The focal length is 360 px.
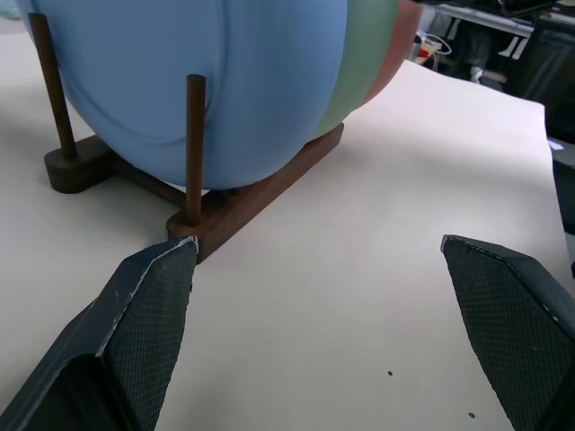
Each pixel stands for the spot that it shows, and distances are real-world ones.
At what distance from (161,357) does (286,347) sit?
3.79 inches

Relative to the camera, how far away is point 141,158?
0.618ft

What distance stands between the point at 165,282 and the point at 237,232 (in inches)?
5.57

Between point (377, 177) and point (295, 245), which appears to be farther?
point (377, 177)

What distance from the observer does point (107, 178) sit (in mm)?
232

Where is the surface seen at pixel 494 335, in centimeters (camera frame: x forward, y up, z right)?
(7.6, -2.6, 4.5)

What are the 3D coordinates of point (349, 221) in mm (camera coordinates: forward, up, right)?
(253, -4, 44)

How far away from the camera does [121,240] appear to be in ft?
0.649

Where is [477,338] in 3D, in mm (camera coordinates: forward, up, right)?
(83, -29, 45)

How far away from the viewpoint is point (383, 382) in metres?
0.158

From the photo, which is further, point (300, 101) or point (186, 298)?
point (300, 101)

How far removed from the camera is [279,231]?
9.05 inches

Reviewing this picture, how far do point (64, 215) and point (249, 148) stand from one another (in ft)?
0.411

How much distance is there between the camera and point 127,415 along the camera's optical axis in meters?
0.062

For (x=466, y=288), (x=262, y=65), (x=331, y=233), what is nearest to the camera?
(x=466, y=288)

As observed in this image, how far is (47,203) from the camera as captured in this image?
8.18 inches

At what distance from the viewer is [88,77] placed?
0.569ft

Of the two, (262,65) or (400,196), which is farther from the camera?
(400,196)

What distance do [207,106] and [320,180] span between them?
15.3 centimetres

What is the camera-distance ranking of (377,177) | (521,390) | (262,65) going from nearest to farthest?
(521,390), (262,65), (377,177)

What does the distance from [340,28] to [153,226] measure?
0.149 meters

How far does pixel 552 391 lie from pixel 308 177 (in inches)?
9.31

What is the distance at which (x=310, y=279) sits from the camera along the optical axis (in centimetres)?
20.2
